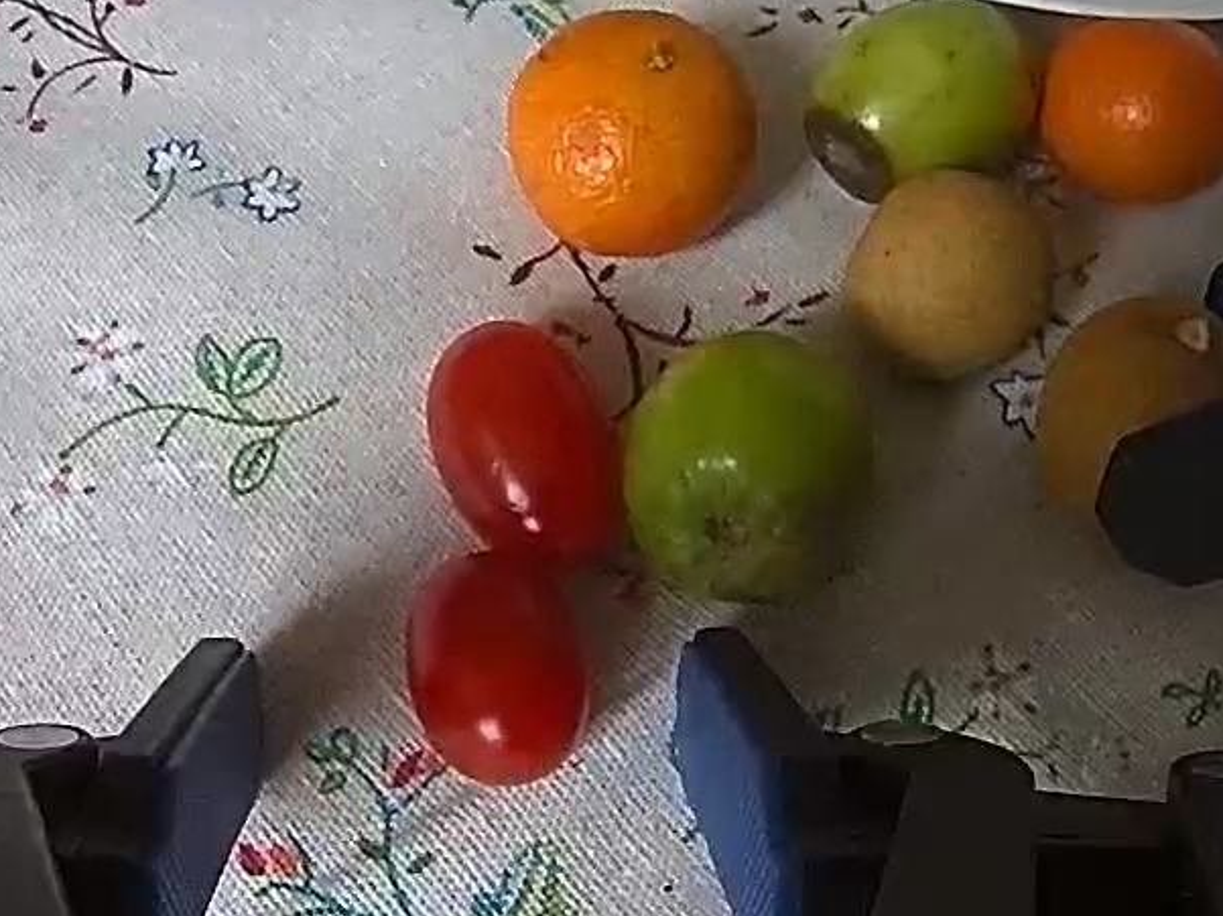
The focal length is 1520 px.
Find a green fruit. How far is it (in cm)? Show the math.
Position in the image: (754, 439)
Edge pixels: (748, 332), (748, 600)
Apparent span = 600 - 332 = 268 px
Physical span ≈ 2.9 cm
Depth = focal length * physical span / apparent span = 1520 * 2.9 / 268 = 16.4 cm
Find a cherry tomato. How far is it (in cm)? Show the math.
Position in the image: (494, 667)
Edge pixels: (460, 555), (528, 781)
Apparent span = sqrt((528 - 460)^2 + (781 - 555)^2) = 236 px
Physical span ≈ 2.6 cm
Depth = focal length * physical span / apparent span = 1520 * 2.6 / 236 = 16.7 cm
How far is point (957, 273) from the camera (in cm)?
17.7
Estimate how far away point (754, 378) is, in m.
0.161
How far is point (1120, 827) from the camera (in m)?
0.093
